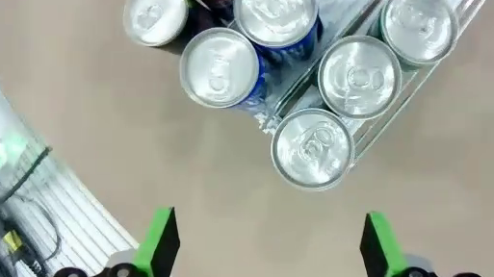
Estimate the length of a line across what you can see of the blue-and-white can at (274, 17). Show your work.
Physical size ~ 5.2 cm
Edges: (238, 25), (318, 9)
Size in the image = sqrt((318 - 238)**2 + (25 - 9)**2) = 82 px
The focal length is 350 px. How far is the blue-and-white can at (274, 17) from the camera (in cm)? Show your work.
Distance from the camera = focal length * physical size / size in the image = 350 * 5.2 / 82 = 22.2 cm
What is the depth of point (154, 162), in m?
0.387
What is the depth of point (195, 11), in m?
0.254
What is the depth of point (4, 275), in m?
0.592
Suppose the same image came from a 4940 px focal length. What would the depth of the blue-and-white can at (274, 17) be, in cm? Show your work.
Distance from the camera = focal length * physical size / size in the image = 4940 * 5.2 / 82 = 313.3 cm
